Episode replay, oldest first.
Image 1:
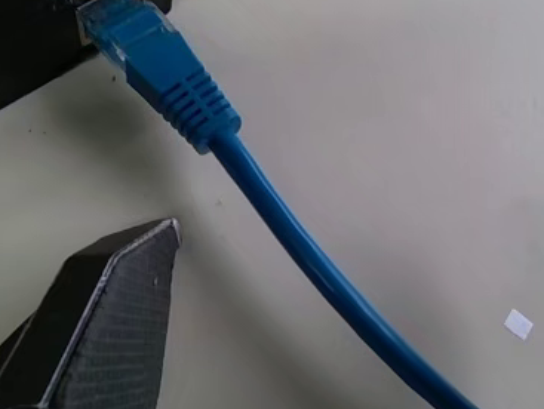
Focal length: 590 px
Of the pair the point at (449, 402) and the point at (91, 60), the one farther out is the point at (91, 60).
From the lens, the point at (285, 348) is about 10.8 cm away.
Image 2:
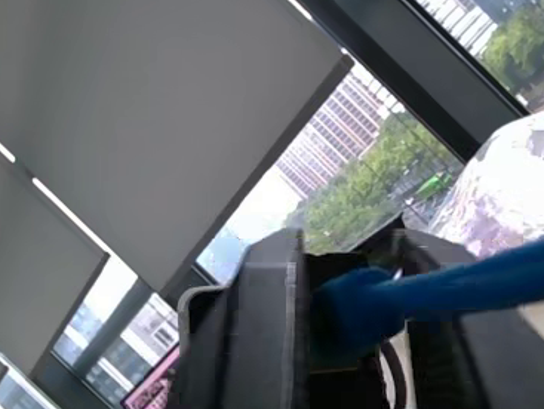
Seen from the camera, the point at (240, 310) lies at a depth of 7.2 cm.
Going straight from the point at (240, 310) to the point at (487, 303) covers 2.9 cm.
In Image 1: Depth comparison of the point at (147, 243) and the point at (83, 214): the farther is the point at (83, 214).
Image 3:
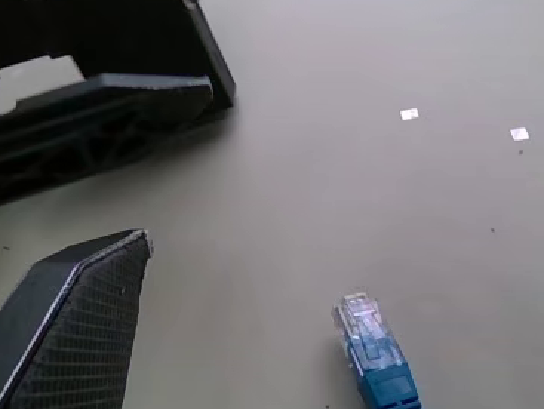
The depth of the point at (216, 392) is 16.0 cm.
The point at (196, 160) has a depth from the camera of 21.5 cm.
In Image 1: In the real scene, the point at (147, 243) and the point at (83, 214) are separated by 3.4 cm, point to point.
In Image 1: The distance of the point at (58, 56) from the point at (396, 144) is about 7.4 cm.
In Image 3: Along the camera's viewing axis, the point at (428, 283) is 16.2 cm out.
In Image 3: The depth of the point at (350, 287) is 16.8 cm.
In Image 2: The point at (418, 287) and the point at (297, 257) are 2.1 cm apart.
